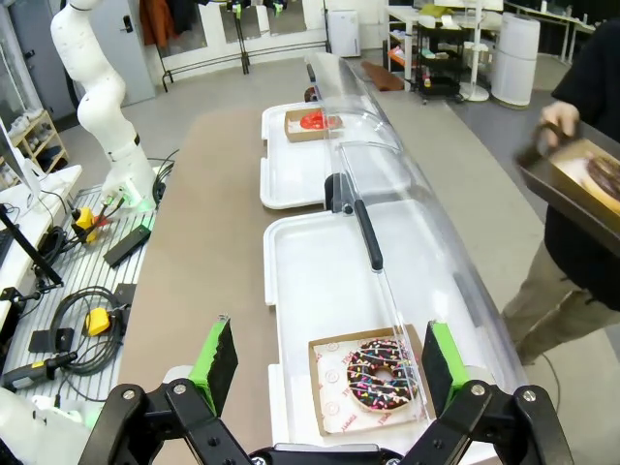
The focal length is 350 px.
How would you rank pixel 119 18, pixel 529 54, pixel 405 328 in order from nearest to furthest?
pixel 405 328 → pixel 529 54 → pixel 119 18

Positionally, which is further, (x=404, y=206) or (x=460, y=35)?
(x=460, y=35)

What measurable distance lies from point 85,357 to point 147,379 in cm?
31.7

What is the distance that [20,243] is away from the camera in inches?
22.71

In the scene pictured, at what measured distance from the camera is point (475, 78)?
2.78 metres

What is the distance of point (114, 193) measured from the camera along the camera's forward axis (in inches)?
37.24

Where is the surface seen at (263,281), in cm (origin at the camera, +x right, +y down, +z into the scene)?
(-7.8, 6.9, 57.2)

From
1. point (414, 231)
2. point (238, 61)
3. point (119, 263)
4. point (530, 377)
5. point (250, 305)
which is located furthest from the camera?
point (238, 61)

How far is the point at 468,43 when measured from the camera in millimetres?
2634

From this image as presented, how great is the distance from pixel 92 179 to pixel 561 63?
6.06 m

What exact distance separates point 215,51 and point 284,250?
4207mm

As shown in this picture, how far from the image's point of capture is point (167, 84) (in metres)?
3.98

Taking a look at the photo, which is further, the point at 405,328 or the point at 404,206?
the point at 404,206

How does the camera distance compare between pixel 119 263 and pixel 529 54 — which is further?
pixel 529 54

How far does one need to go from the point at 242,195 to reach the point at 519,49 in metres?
3.00

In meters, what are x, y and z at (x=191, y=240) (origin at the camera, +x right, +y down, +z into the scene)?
(-0.235, 0.002, 0.661)

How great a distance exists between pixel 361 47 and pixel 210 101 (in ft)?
6.80

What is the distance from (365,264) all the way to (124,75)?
4139 millimetres

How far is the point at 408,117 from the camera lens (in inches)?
104.14

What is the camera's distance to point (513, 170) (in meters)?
2.09

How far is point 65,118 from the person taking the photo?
392.6 centimetres

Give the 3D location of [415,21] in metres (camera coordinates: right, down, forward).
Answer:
(0.906, -1.905, 2.573)

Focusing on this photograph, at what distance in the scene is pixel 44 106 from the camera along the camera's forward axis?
3.74 m
